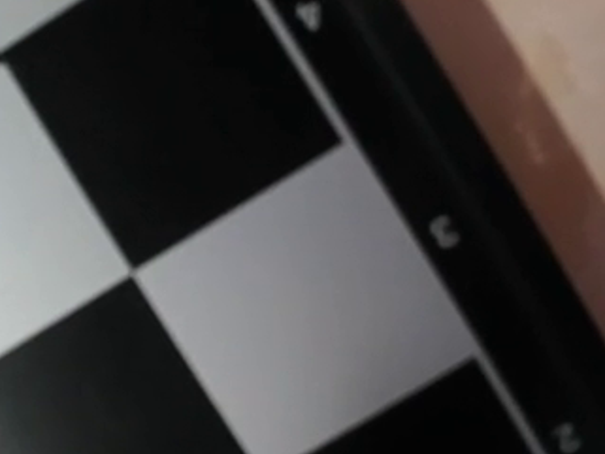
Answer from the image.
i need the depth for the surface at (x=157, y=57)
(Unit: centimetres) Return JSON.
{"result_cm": 11.7}
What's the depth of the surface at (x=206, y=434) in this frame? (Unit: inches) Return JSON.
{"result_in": 4.8}
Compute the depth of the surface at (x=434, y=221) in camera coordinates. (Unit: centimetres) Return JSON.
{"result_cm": 11.9}
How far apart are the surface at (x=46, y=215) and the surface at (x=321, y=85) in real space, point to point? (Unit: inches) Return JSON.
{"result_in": 1.5}
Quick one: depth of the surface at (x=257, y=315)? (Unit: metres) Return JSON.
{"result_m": 0.121}
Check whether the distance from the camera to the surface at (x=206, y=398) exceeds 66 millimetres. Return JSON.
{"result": true}
